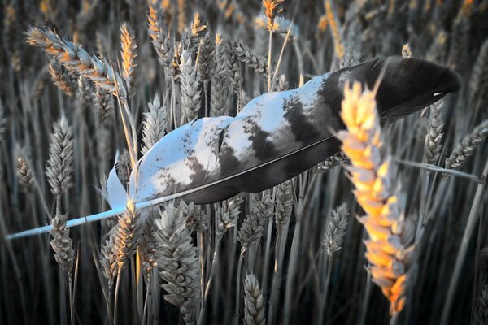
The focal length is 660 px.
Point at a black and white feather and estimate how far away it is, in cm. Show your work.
Position in the image: (270, 135)
Endpoints: (13, 236), (449, 70)
Size in pixels = sqrt((449 - 13)^2 + (236 - 70)^2) = 467 px
Actual size ≈ 30.0 cm
Depth = focal length * actual size / size in pixels = 660 * 30.0 / 467 = 42.4 cm
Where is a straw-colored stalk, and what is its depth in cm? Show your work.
Position in the image: (376, 195)
Endpoints: (353, 84), (400, 310)
Size in pixels = sqrt((400 - 353)^2 + (310 - 84)^2) = 231 px
Actual size ≈ 10.7 cm
Depth = focal length * actual size / size in pixels = 660 * 10.7 / 231 = 30.6 cm
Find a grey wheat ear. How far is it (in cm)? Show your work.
Position in the image: (76, 59)
Endpoints: (28, 29), (125, 91)
Size in pixels = sqrt((125 - 28)^2 + (91 - 29)^2) = 115 px
Actual size ≈ 7.2 cm
Depth = focal length * actual size / size in pixels = 660 * 7.2 / 115 = 41.3 cm
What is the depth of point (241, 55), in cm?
53.0
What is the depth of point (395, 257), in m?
0.317
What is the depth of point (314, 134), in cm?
42.0
